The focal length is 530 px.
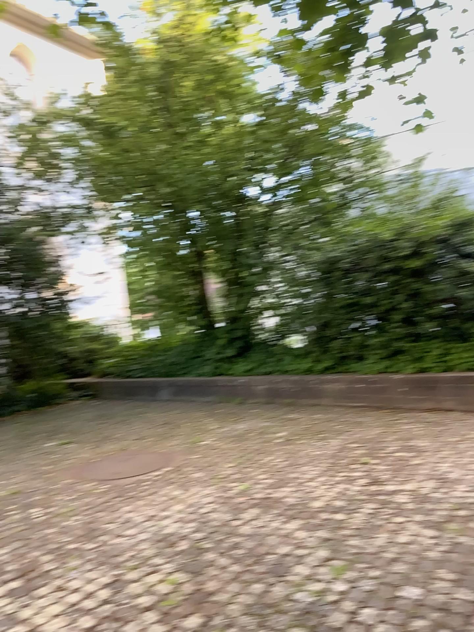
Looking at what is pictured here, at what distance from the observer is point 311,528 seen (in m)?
2.91

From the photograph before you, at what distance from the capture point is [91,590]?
248cm

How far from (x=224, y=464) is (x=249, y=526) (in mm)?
1203

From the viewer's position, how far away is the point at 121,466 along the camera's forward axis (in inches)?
173

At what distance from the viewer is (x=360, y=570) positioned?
244cm

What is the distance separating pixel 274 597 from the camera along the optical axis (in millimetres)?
2289

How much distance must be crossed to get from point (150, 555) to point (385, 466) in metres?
1.85

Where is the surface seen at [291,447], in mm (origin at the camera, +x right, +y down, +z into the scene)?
(475, 1182, 4523)

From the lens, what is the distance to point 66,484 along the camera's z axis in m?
4.06

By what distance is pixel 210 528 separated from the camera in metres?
3.04

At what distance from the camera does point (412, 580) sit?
7.62ft

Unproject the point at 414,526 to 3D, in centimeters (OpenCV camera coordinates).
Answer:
(96, 117, 284)

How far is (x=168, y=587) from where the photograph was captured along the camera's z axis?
244 cm

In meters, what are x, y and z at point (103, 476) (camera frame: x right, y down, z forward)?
(-1.04, 1.32, 4.16)
